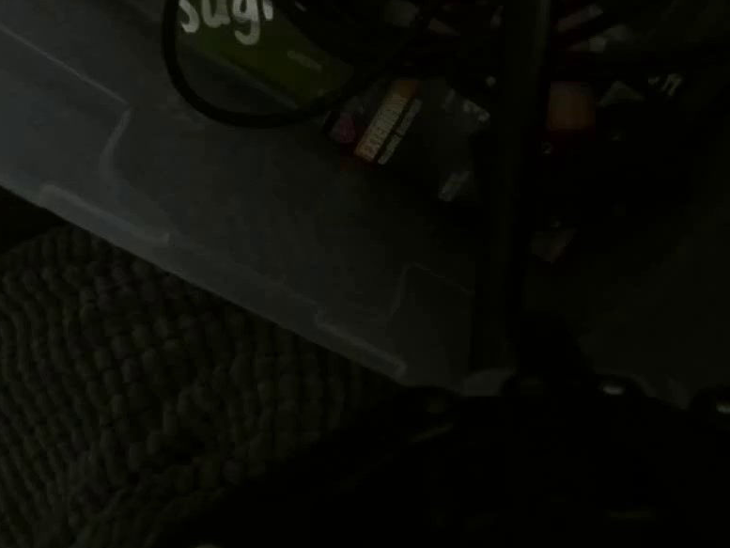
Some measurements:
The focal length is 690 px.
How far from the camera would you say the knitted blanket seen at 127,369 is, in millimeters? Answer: Approximately 319 mm.
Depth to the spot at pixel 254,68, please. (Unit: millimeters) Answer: About 348 mm from the camera.
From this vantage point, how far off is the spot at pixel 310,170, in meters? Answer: I'd estimate 0.338 m.
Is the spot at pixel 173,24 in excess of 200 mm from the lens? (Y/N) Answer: Y
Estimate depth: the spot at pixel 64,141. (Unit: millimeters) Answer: It's 263 mm away.
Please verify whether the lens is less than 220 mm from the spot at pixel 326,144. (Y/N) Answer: N
